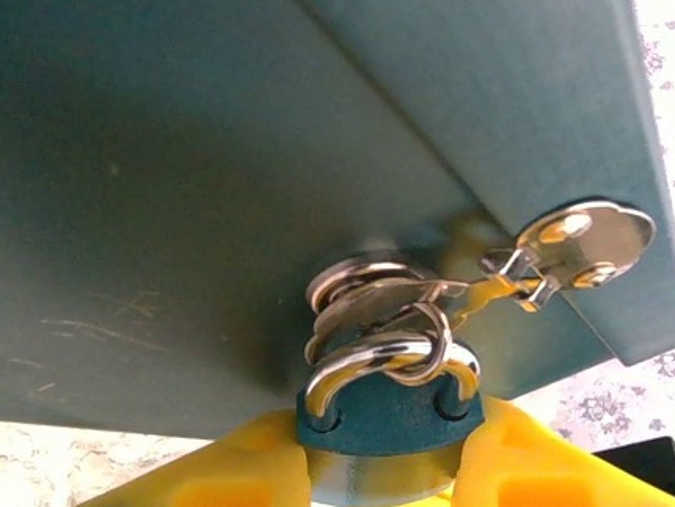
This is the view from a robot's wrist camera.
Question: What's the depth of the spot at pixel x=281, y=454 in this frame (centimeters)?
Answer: 7.8 cm

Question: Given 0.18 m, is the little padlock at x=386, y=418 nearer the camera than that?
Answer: yes

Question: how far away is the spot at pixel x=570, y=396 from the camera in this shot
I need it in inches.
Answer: 24.6 in

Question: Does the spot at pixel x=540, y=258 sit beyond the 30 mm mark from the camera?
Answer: yes

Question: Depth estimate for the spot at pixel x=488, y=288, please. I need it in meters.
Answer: 0.073 m

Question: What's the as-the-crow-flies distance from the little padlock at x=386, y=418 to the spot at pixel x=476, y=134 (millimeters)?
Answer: 43 mm

